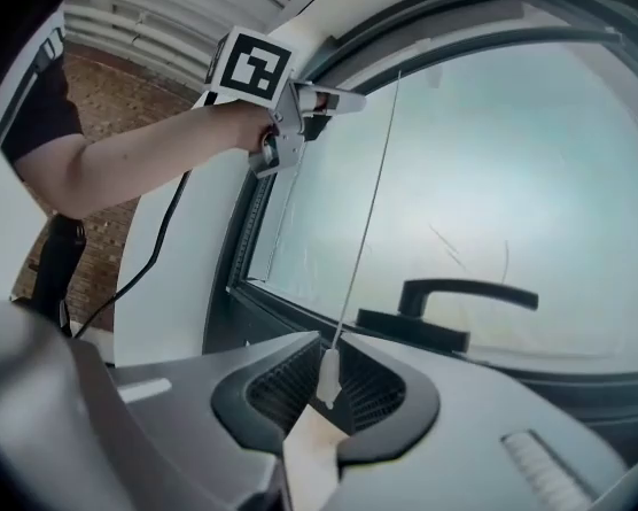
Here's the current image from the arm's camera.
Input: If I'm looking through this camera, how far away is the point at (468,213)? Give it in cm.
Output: 15.8 centimeters
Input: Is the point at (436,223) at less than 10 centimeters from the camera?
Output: no
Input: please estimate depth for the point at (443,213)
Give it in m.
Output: 0.181 meters
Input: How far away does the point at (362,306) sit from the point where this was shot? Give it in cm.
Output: 23.5 centimeters
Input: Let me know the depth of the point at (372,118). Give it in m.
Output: 0.310 meters
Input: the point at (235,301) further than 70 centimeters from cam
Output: no
